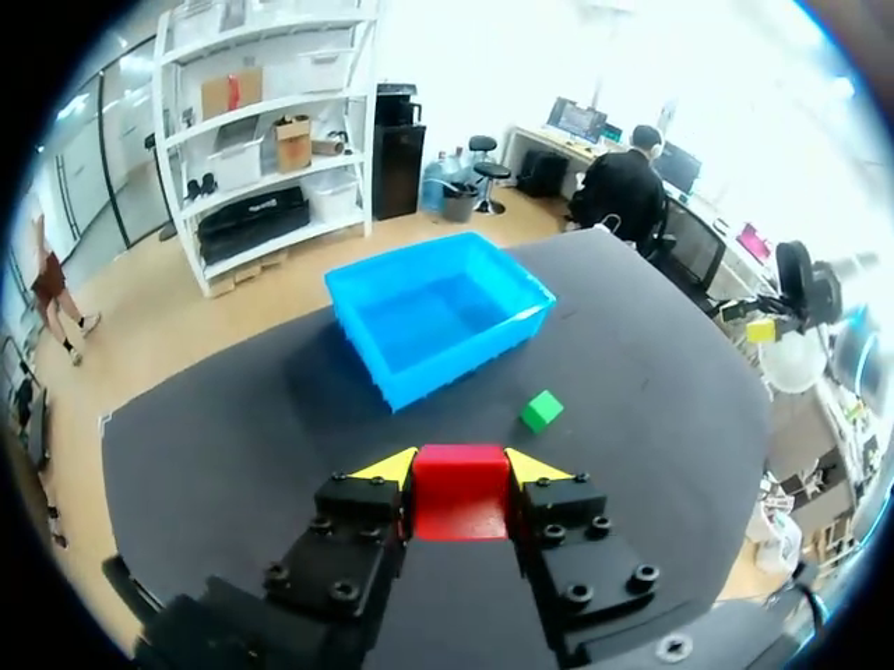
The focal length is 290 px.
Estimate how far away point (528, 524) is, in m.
0.069
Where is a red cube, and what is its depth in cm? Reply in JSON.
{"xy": [457, 493], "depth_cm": 9.0}
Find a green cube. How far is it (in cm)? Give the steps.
Position in the image: (544, 409)
Opposite edges: (525, 426), (555, 396)
Size in the image = √((555 - 525)² + (426 - 396)²) = 42 px
Real size ≈ 4.5 cm
Distance = focal length × real size / size in the image = 290 × 4.5 / 42 = 31.1 cm
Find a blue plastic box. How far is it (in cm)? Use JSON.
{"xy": [436, 314], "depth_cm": 38.5}
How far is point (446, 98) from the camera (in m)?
1.628
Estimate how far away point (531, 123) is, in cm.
217.2
